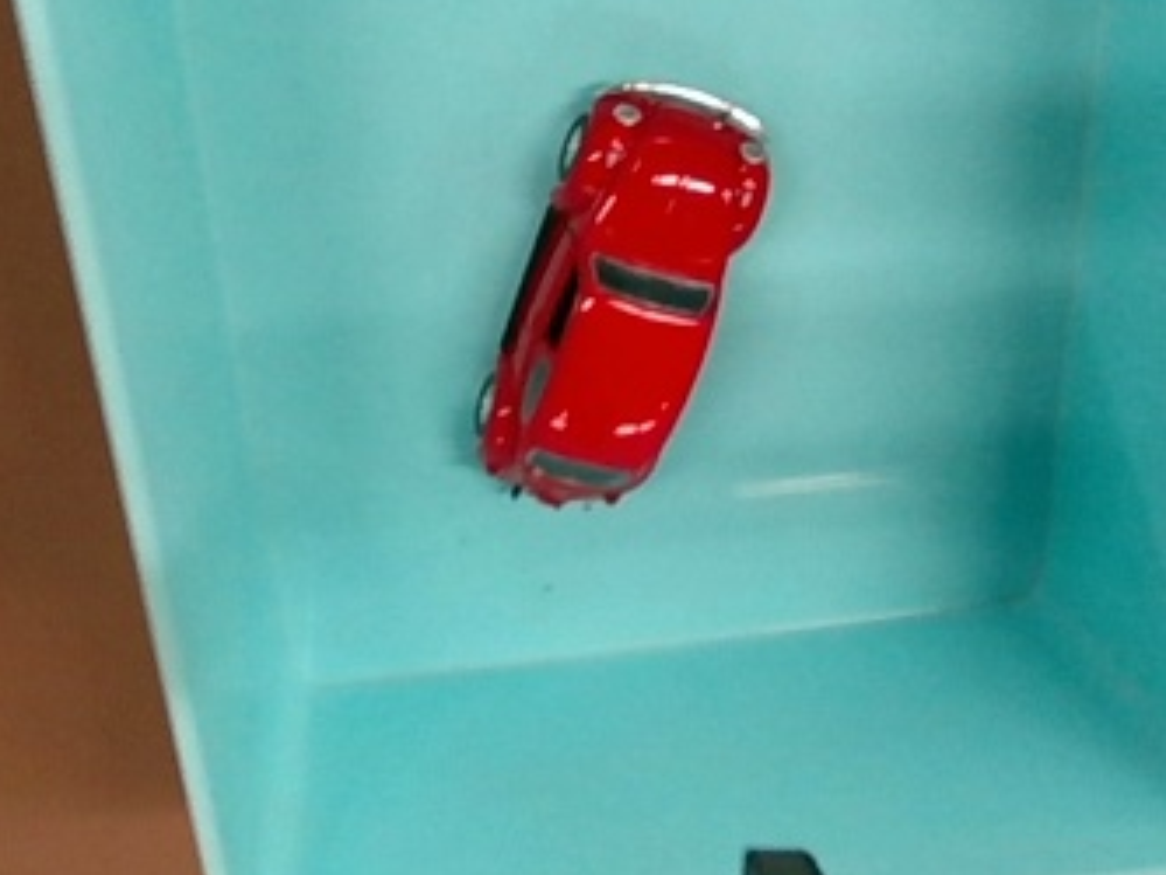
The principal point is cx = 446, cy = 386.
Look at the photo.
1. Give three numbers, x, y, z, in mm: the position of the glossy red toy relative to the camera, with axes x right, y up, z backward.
[49, 43, -310]
